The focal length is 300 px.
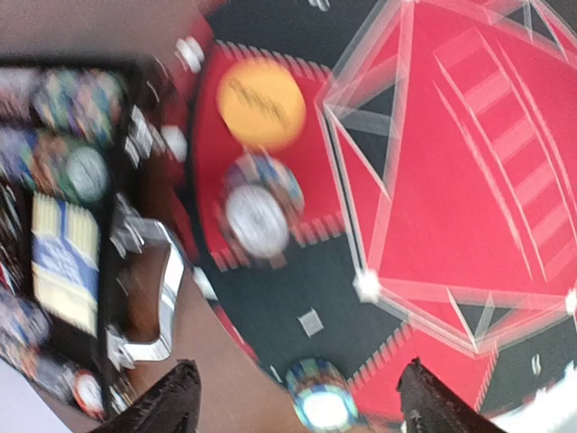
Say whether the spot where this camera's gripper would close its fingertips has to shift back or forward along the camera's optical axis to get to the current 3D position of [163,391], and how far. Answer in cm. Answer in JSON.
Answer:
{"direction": "back", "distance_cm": 2.3}

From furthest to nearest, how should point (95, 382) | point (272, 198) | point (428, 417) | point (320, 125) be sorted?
1. point (95, 382)
2. point (320, 125)
3. point (272, 198)
4. point (428, 417)

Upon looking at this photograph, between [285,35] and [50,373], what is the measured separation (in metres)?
0.33

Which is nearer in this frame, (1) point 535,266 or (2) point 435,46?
(2) point 435,46

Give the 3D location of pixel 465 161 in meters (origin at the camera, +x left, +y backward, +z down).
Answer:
(-0.109, -0.173, -0.042)

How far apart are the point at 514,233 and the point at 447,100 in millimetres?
106

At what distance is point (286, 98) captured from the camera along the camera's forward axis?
0.17 m

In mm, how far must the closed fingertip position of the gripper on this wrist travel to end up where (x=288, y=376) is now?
127

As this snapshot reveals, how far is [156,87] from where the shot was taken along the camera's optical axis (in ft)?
0.53

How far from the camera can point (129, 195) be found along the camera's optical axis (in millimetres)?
169

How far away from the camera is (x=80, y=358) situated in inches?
7.71

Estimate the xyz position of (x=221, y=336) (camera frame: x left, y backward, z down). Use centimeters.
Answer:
(5.5, -20.4, 8.0)

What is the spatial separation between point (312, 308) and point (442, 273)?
0.300 ft

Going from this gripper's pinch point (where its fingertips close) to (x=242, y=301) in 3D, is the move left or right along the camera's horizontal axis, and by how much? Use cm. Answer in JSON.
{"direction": "left", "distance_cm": 3.7}

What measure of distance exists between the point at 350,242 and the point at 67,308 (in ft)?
0.71

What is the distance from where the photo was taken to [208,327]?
204 millimetres

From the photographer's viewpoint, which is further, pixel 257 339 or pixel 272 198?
pixel 257 339

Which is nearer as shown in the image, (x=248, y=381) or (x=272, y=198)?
(x=272, y=198)

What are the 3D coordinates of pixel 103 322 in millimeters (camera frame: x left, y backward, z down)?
(133, -172, 67)

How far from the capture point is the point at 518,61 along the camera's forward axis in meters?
0.16

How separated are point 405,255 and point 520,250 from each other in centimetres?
9.6

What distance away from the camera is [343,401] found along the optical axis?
6.97 inches

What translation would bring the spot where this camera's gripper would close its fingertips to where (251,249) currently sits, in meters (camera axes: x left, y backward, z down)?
(0.024, -0.057, -0.040)

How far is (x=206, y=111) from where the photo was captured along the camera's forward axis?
174mm

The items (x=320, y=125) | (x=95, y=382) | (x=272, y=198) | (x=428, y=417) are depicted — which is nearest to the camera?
(x=428, y=417)

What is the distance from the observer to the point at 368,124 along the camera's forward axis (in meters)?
0.17

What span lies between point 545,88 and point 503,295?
0.16m
